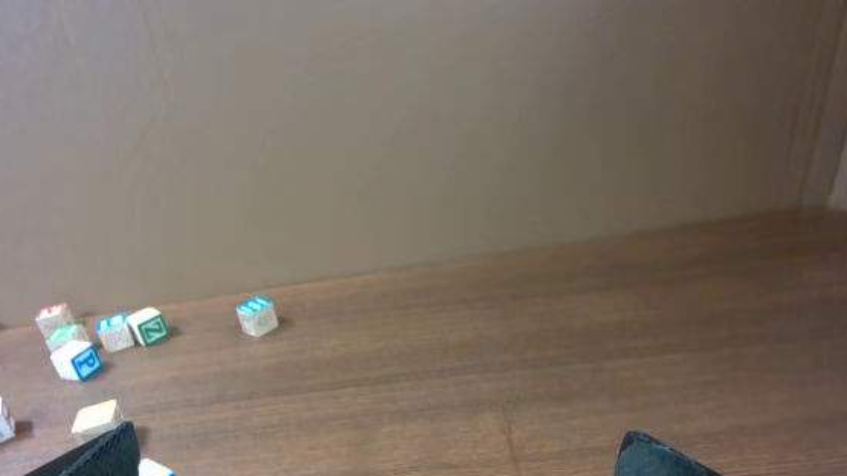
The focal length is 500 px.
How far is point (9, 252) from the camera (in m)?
0.619
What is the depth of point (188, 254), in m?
0.625
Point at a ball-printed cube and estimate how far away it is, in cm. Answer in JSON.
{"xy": [78, 363], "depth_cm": 50.1}
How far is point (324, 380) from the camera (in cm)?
44.0
